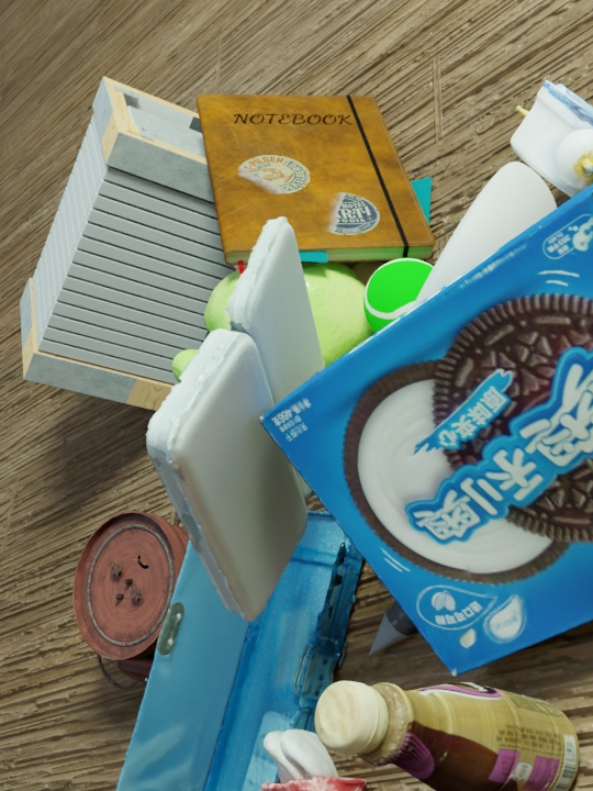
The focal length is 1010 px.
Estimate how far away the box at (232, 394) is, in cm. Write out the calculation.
Opposite edges: (283, 218), (240, 617)
Physical size ≈ 25.3 cm
Apparent size = √((283 − 240)² + (617 − 218)²) = 401 px
Depth = focal length × physical size / apparent size = 1010 × 25.3 / 401 = 63.7 cm
